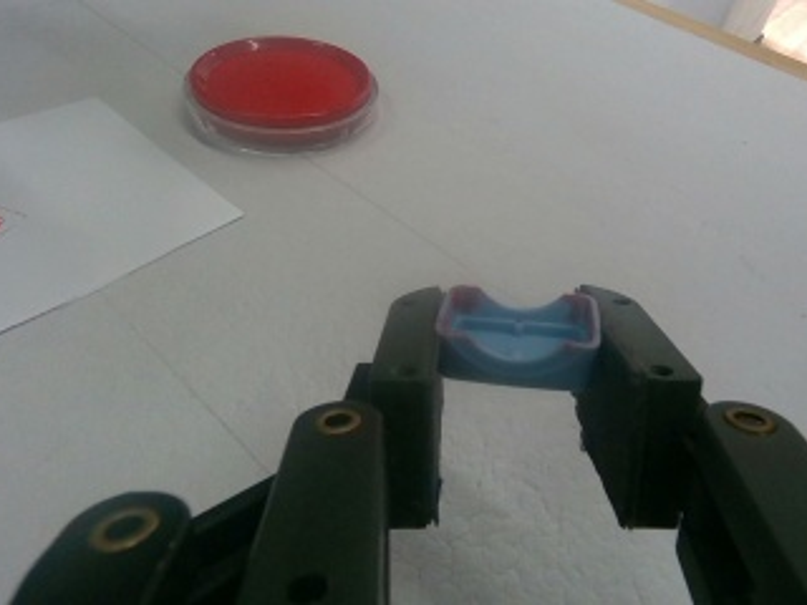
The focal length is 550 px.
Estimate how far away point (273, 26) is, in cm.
29.9
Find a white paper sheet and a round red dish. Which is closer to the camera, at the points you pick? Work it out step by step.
White paper sheet: pixel (61, 202), depth ≈ 18.6 cm
Round red dish: pixel (281, 92), depth ≈ 22.9 cm
Depths: 18.6 < 22.9
Answer: white paper sheet
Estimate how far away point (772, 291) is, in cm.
20.5
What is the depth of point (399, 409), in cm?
6.4
